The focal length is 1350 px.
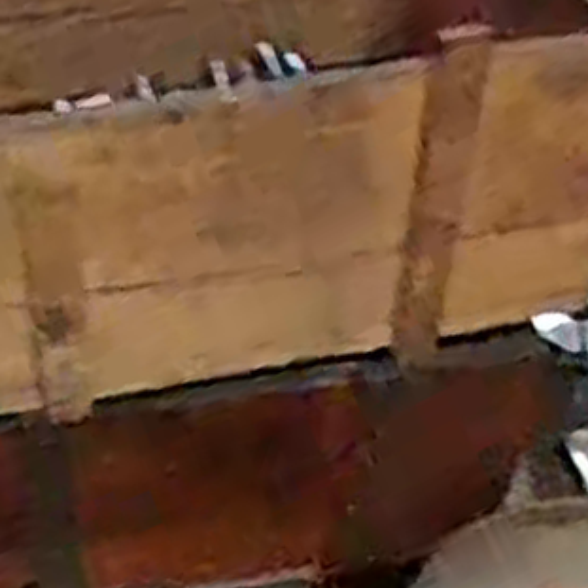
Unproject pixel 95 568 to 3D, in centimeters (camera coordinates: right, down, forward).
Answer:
(-10.4, 14.4, 69.8)

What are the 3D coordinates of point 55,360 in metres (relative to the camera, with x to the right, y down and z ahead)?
(-0.104, 0.029, 0.586)

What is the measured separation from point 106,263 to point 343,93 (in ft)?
0.394

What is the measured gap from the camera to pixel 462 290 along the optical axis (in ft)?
2.107

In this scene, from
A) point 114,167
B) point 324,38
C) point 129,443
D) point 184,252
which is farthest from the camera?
point 324,38

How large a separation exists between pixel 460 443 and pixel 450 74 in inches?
10.43

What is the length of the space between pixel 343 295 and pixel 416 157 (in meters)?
0.078

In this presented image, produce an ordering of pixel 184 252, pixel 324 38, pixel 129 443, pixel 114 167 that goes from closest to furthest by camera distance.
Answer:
pixel 114 167, pixel 184 252, pixel 129 443, pixel 324 38

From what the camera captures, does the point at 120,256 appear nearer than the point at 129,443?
Yes

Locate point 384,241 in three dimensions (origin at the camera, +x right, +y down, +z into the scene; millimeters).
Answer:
(41, -24, 622)

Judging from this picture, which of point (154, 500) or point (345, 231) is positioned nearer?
point (345, 231)

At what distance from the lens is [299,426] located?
0.744 meters

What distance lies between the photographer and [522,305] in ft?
2.146

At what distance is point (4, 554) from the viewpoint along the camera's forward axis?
2.200 feet

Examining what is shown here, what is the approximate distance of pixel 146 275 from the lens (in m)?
0.583

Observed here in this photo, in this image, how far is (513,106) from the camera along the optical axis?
0.590 m

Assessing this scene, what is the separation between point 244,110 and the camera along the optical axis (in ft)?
1.829

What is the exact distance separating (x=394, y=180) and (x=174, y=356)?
12.6 centimetres

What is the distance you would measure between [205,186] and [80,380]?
0.345ft

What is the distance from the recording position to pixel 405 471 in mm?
765

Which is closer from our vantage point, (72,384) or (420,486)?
(72,384)

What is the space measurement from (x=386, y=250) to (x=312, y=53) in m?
0.202

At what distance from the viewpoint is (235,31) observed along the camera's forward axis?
2.530ft
